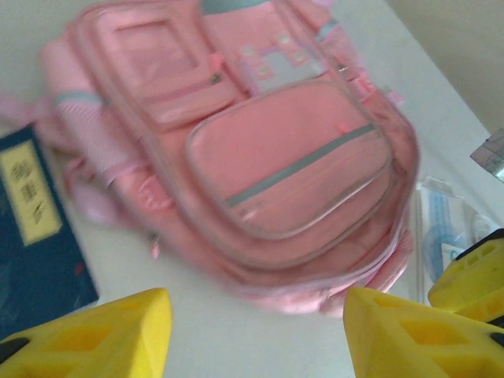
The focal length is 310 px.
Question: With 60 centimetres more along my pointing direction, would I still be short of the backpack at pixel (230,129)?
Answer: no

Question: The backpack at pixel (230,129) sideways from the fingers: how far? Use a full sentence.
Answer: Measured left/right from the fingertips, the backpack at pixel (230,129) sits 2.8 centimetres left.

